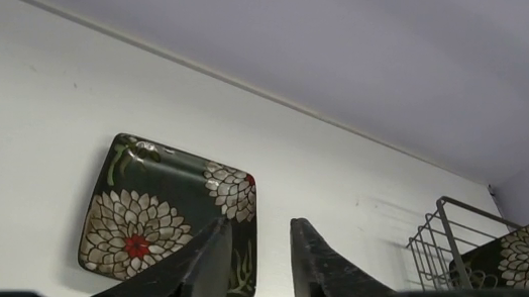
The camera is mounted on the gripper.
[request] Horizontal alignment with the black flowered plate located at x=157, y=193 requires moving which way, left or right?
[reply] Left
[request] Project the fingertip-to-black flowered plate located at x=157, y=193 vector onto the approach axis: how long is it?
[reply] 0.198 m
